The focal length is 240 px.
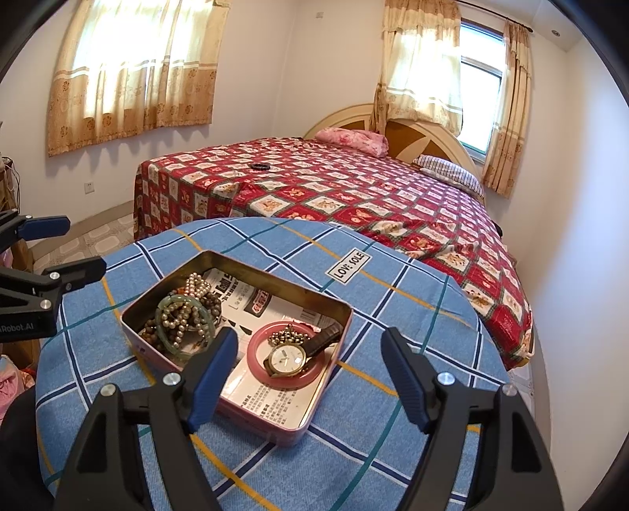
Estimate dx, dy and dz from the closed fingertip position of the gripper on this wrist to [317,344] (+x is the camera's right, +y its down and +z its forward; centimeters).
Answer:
(0.8, 3.6, 9.1)

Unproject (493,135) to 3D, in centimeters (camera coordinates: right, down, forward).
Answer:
(167.3, -118.7, 142.3)

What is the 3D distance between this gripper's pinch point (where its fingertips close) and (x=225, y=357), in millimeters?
51

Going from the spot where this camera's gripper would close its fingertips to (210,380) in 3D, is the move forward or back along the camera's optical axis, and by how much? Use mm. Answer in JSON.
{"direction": "back", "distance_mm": 53}

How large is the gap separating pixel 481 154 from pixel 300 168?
6.234ft

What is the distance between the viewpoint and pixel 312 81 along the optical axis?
2.110m

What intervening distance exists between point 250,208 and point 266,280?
36.2 centimetres

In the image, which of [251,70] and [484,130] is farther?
[251,70]

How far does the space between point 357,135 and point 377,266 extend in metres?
1.878

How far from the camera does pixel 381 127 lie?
1970 mm

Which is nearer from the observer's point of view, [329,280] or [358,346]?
[358,346]

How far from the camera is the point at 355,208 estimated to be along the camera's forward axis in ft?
1.970

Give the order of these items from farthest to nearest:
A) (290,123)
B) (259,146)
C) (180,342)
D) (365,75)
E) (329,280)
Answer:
(290,123) > (365,75) > (259,146) > (329,280) > (180,342)

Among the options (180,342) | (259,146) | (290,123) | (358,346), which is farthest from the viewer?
(290,123)

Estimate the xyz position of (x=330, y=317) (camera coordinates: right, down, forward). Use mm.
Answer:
(27, 59, 278)

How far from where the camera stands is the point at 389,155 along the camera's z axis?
2.087 meters

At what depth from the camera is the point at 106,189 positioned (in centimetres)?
136.2

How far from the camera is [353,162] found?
4.448 feet

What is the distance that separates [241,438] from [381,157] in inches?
85.27

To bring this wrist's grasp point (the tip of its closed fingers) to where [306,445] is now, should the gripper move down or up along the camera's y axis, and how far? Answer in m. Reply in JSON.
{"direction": "down", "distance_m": 0.116}

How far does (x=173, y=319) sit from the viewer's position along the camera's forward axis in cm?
21.6

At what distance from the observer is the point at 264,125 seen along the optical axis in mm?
2480

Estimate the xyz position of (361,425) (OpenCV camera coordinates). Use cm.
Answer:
(4.9, 14.5, 18.3)

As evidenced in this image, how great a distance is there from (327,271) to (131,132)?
6.404 ft

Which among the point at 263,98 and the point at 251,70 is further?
the point at 263,98

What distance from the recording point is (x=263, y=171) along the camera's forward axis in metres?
0.849

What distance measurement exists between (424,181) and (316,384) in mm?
1574
